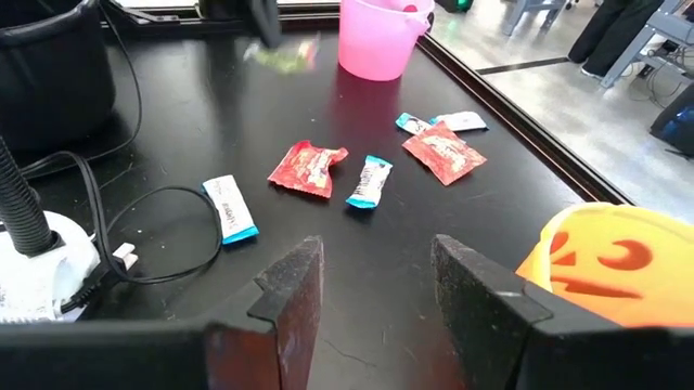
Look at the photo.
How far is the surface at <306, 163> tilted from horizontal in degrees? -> 10 deg.
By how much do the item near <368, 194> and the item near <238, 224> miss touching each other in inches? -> 3.9 inches.
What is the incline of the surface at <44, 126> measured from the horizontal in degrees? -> 83 deg.
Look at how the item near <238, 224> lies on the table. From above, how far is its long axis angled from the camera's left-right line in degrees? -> 60 deg.
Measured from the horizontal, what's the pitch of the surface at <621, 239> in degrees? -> 83 deg.
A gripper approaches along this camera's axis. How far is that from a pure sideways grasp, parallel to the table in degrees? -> 48 deg.
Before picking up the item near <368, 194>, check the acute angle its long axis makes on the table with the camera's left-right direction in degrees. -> 72 deg.
